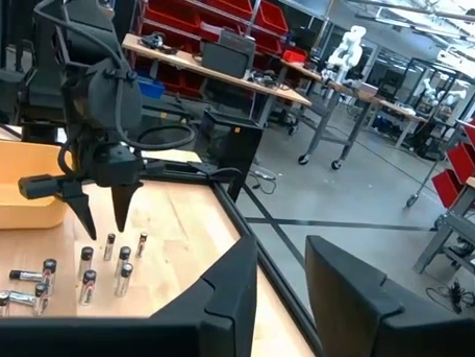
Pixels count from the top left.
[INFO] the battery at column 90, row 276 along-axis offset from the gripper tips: 235 mm
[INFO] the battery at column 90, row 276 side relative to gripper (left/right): left
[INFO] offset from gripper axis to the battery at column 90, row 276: 196 mm left, then 176 mm down
